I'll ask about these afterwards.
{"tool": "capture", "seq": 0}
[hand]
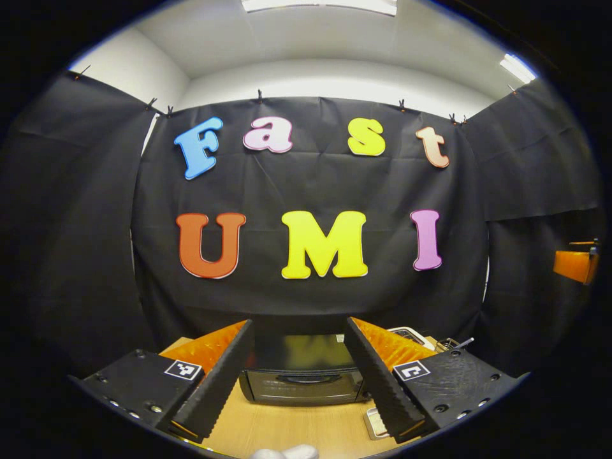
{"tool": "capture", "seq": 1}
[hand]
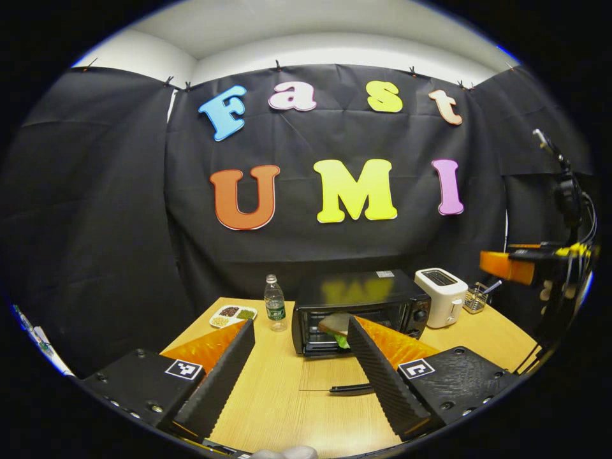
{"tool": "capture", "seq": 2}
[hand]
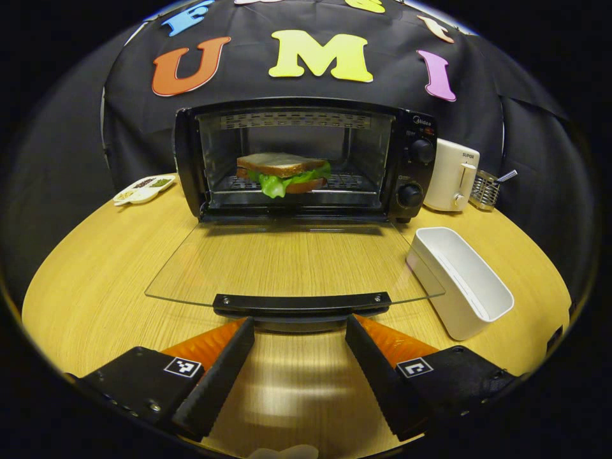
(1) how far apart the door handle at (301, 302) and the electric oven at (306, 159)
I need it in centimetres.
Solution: Approximately 20.5 cm.
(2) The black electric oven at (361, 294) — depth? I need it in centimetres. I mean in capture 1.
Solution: Approximately 43.3 cm.
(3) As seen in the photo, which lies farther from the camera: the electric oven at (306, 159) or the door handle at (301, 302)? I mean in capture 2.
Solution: The electric oven.
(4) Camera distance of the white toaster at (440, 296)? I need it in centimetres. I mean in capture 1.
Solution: Approximately 44.2 cm.
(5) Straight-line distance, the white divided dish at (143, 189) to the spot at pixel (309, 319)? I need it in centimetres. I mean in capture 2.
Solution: Approximately 48.3 cm.
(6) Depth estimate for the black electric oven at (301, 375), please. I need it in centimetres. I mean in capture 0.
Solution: Approximately 31.1 cm.
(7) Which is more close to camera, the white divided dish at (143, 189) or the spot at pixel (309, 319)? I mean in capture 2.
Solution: The spot at pixel (309, 319).
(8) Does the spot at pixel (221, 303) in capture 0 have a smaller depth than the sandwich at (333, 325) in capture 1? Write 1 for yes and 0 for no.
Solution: 0
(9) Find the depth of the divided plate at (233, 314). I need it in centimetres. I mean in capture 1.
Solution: Approximately 60.0 cm.
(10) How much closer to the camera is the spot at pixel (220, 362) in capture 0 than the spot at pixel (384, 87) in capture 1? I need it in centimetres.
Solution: 66.3 cm.
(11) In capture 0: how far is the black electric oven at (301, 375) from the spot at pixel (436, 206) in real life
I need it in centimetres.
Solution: Approximately 86.4 cm.
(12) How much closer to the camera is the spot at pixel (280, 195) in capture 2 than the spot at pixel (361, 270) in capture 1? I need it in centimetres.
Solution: 55.3 cm.
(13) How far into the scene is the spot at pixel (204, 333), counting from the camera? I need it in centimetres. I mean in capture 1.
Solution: Approximately 50.1 cm.
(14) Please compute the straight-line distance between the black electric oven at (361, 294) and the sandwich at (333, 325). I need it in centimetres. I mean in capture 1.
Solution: Approximately 11.5 cm.
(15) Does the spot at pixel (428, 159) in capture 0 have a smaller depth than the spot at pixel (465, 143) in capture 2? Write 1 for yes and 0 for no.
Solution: 0
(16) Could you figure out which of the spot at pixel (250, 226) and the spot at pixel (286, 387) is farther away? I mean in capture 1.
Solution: The spot at pixel (250, 226).
